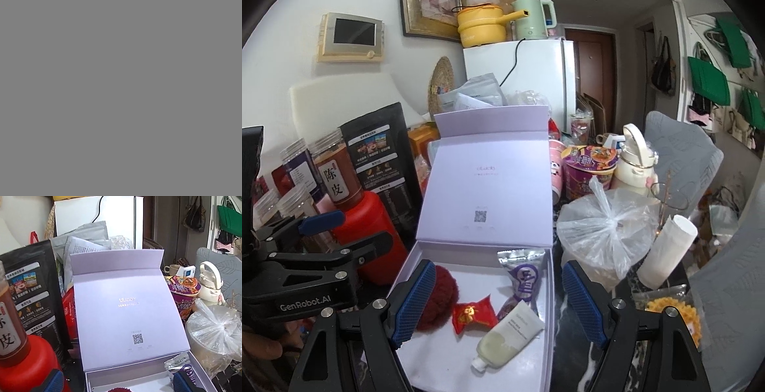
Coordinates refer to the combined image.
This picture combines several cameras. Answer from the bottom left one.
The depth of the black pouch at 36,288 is 9.3 inches.
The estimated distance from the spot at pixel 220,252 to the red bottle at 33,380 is 84.4 inches.
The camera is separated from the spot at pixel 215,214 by 57.6 inches.
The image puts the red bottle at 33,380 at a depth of 5.6 inches.
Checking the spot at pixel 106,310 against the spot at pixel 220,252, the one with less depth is the spot at pixel 106,310.
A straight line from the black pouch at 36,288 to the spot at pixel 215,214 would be 79.3 inches long.
